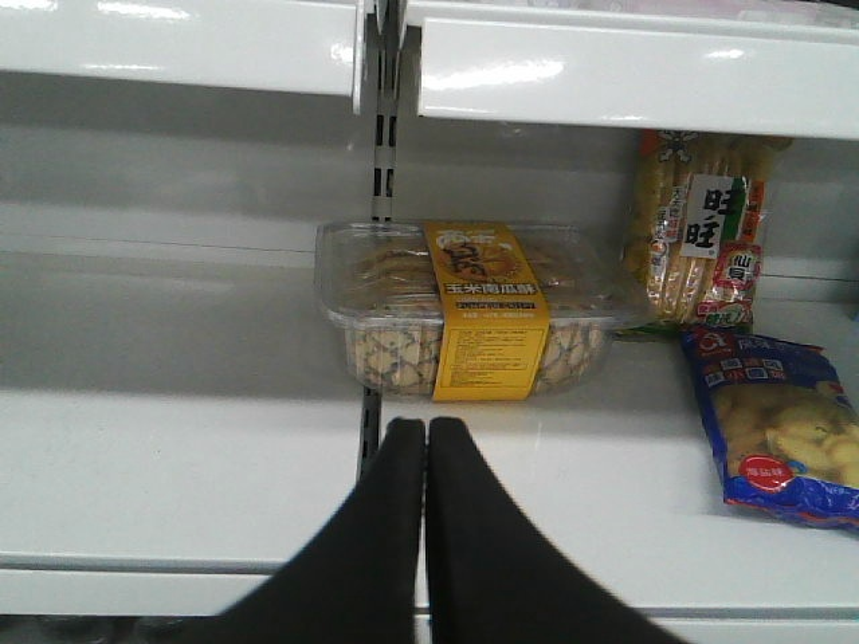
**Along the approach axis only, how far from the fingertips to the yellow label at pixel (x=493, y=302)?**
about 320 mm

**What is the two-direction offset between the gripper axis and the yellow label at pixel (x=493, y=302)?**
46 mm right; 92 mm down

